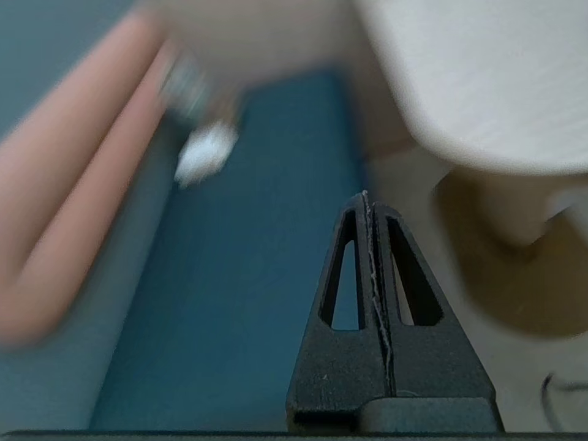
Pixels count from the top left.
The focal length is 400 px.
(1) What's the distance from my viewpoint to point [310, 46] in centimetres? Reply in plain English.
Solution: Looks like 152.9cm.
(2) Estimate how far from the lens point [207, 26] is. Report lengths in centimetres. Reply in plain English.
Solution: 146.5cm.
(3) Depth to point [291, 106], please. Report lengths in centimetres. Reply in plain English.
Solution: Roughly 131.6cm.
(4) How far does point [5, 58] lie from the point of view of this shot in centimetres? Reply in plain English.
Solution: Looks like 81.6cm.
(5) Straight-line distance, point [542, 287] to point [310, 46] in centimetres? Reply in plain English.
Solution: 115.9cm
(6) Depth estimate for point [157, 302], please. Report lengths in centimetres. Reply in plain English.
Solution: The camera is 87.9cm from point [157, 302].
